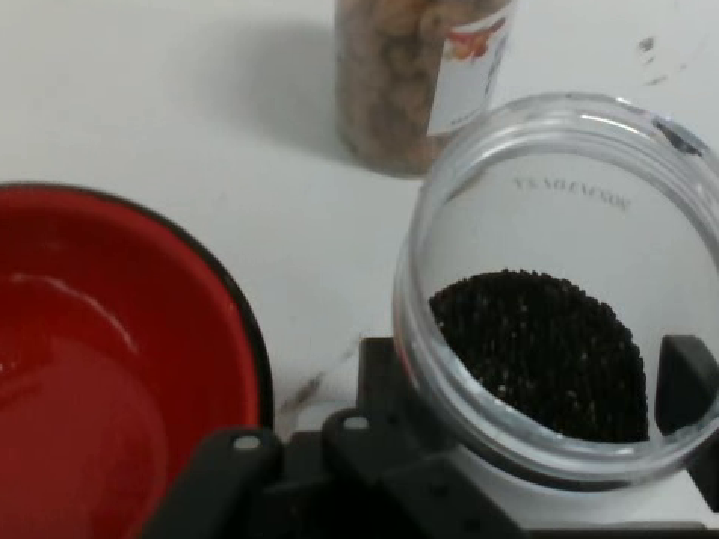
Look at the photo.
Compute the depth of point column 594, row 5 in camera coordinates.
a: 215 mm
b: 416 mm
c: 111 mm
b
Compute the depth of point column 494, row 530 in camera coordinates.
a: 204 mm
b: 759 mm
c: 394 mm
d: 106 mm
d
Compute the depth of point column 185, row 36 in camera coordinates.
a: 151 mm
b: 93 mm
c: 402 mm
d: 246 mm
c
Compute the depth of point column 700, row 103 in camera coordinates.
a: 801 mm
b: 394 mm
b
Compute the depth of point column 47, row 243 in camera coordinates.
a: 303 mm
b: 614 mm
a
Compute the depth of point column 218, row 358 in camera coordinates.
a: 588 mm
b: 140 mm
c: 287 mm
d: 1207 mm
c
